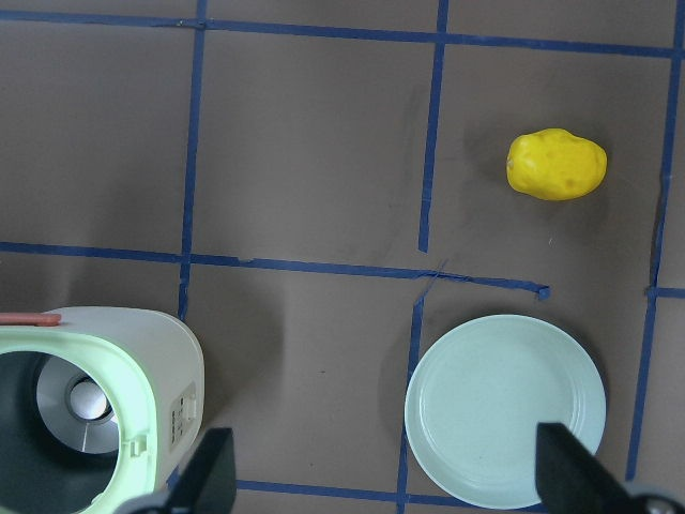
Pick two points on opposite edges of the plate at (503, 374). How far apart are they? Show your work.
Physical span ≈ 20.0 cm
Edge pixels: (428, 474), (576, 343)
Apparent span = √((576 − 428)² + (474 − 343)²) = 198 px
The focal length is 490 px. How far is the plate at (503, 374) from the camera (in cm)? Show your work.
Depth = focal length × physical span / apparent span = 490 × 20.0 / 198 = 49.5 cm
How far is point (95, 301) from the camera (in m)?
0.52
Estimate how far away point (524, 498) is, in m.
0.51
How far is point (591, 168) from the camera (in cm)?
45.3
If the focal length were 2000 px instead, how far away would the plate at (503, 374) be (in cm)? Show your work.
Depth = focal length × physical span / apparent span = 2000 × 20.0 / 198 = 202.0 cm
